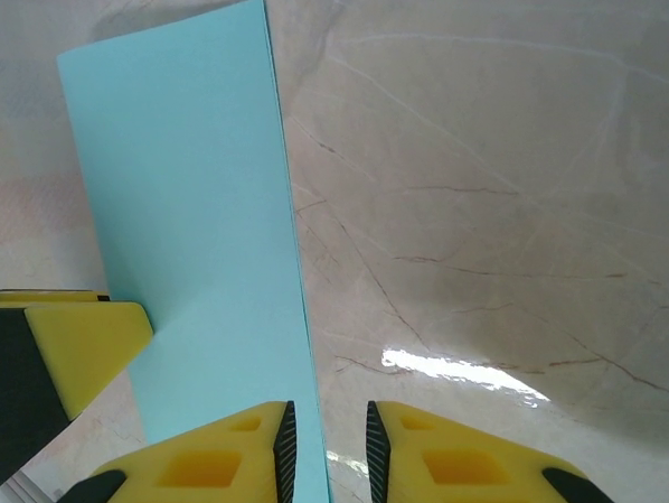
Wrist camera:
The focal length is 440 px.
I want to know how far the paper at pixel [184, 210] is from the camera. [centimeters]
Roughly 15.5 centimeters.
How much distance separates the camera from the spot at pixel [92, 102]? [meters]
Roughly 0.172 meters.
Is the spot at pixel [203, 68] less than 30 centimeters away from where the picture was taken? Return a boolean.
True
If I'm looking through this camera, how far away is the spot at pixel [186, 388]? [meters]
Roughly 0.192 meters.
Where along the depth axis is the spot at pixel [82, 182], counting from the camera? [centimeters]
Roughly 19.8 centimeters.
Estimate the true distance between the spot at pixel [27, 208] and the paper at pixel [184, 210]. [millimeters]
Roughly 157 millimeters.
